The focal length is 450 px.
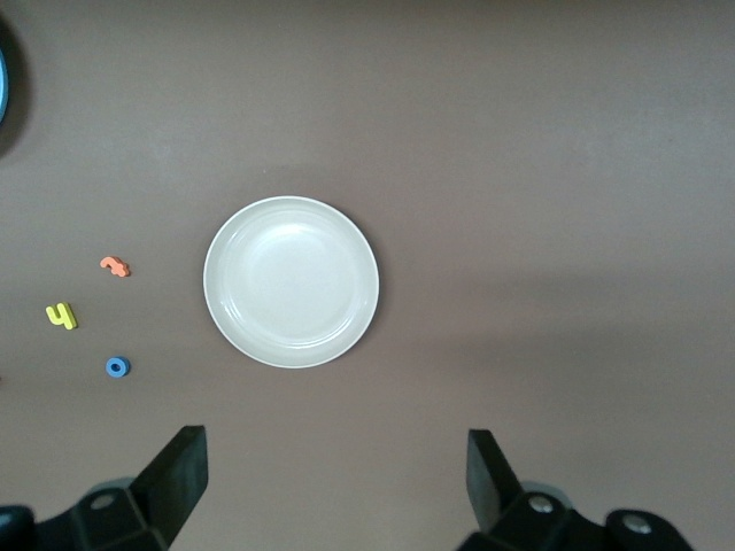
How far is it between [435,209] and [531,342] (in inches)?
7.85

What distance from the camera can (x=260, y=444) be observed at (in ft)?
1.86

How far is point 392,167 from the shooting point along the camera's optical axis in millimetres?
504

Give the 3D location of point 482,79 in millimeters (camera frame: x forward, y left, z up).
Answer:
(487, -124, 218)

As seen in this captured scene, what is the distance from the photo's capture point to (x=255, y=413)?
1.832 ft

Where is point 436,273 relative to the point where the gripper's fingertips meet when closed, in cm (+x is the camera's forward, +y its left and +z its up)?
(36.1, -8.9, 6.4)

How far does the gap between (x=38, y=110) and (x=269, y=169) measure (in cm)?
26.8

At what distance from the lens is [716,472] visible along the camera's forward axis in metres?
0.56

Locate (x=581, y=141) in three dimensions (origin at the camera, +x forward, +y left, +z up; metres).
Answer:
(0.497, -0.238, 0.153)

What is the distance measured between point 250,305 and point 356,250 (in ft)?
0.47

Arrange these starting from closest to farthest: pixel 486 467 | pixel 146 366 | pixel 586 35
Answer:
1. pixel 486 467
2. pixel 586 35
3. pixel 146 366

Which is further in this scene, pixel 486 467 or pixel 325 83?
pixel 325 83

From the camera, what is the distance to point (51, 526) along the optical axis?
0.343 ft

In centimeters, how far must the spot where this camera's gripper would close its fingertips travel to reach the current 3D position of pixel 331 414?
41.1

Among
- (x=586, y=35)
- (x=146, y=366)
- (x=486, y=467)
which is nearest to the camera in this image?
(x=486, y=467)

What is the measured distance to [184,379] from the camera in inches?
21.70

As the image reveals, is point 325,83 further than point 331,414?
No

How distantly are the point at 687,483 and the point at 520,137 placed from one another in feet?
1.61

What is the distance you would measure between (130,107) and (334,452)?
47.8 centimetres

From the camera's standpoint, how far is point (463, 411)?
554 millimetres

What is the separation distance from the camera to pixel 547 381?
1.792ft

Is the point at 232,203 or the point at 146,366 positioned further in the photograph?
the point at 146,366

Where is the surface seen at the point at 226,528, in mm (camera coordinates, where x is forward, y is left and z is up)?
(588, 192, -335)

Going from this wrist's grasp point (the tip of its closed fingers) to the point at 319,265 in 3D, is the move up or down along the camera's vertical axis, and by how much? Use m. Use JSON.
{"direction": "up", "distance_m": 0.073}

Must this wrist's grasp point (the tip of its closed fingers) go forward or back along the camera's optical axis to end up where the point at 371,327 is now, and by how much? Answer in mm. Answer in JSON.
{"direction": "forward", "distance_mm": 373}

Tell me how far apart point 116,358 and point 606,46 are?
0.67 metres

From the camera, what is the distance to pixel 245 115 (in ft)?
1.63
